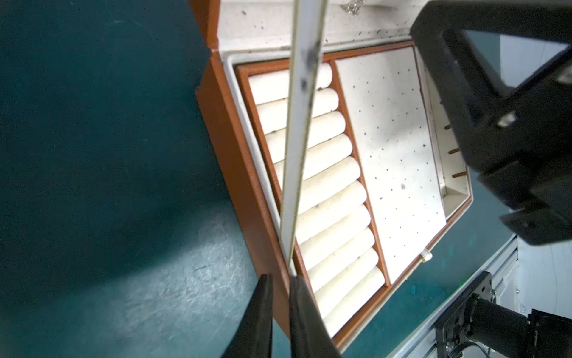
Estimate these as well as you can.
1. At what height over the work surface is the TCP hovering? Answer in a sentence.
I'd estimate 64 mm.
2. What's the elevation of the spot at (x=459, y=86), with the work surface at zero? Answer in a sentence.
Its height is 106 mm.
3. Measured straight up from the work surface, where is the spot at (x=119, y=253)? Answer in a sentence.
It's 0 mm up.
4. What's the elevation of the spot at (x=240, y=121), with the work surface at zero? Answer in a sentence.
Its height is 58 mm.
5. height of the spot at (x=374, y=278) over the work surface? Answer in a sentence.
Its height is 58 mm.
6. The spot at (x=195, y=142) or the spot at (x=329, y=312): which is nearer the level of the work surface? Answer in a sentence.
It's the spot at (x=195, y=142).
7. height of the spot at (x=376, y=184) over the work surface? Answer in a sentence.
Its height is 58 mm.
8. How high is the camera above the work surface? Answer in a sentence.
The camera is at 147 mm.
